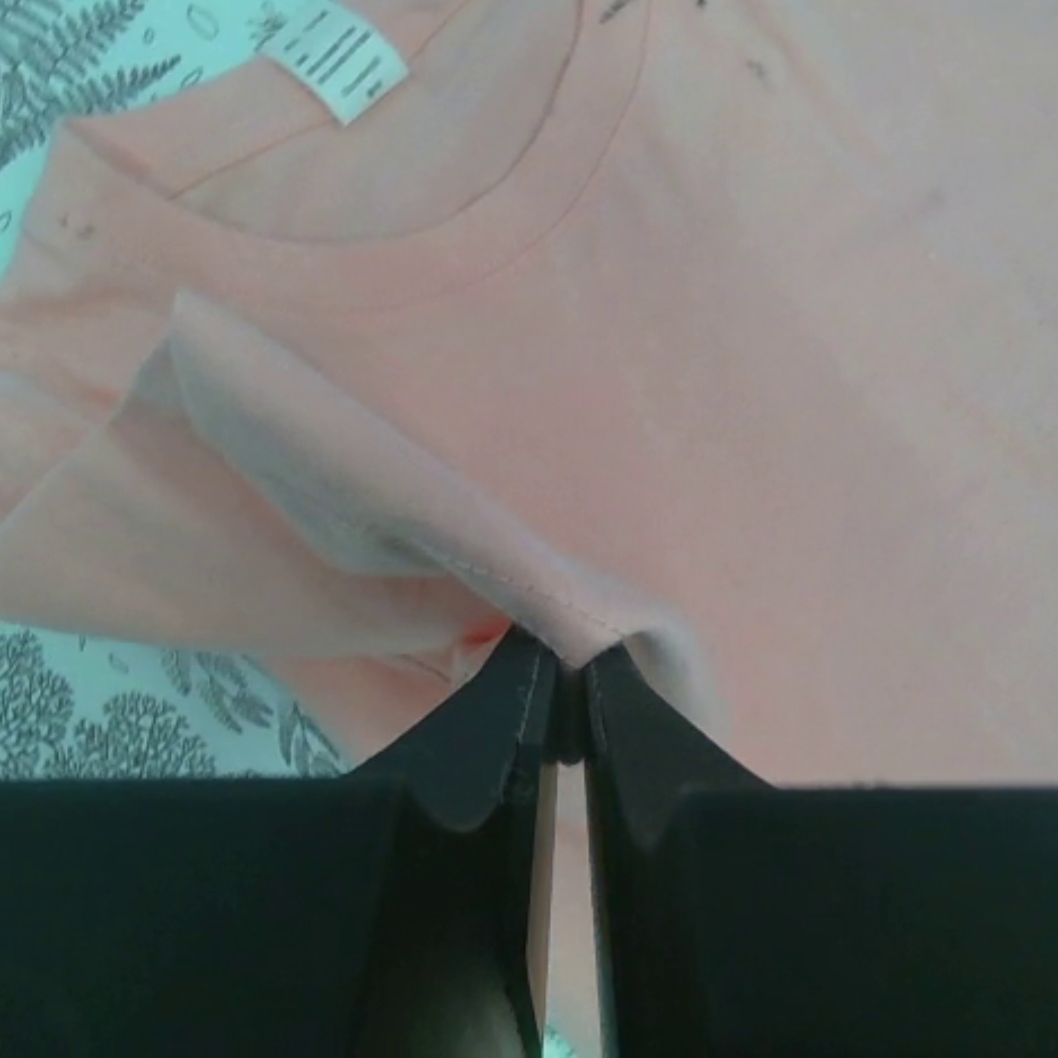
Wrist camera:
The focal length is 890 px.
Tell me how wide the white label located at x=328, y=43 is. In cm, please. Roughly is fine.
3
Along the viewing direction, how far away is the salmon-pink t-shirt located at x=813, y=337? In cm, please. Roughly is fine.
27
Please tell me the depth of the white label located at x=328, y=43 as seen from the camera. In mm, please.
253
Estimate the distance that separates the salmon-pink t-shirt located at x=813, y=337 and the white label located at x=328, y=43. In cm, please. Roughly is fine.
17
